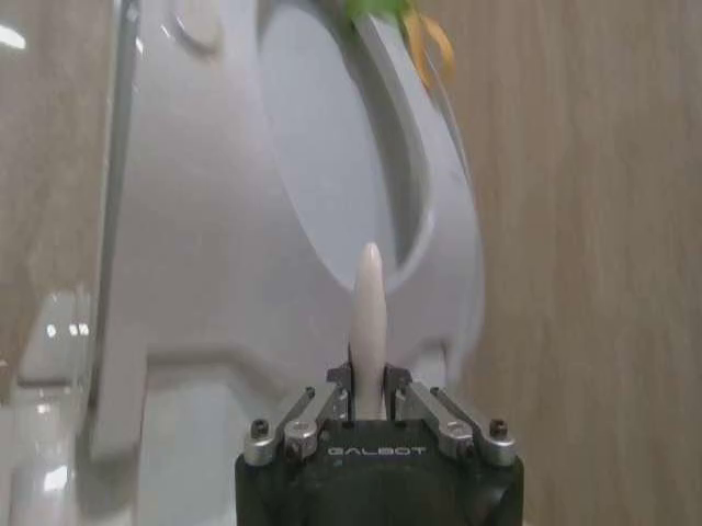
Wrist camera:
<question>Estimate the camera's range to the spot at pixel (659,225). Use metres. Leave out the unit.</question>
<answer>0.524</answer>
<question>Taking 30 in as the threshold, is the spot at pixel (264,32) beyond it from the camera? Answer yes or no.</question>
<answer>No</answer>
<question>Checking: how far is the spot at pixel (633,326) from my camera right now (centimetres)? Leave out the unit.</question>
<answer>53.9</answer>
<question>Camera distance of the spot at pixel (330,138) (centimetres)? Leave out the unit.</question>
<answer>39.5</answer>
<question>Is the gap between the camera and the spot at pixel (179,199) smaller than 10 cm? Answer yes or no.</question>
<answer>No</answer>
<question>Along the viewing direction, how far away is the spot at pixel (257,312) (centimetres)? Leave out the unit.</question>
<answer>23.7</answer>
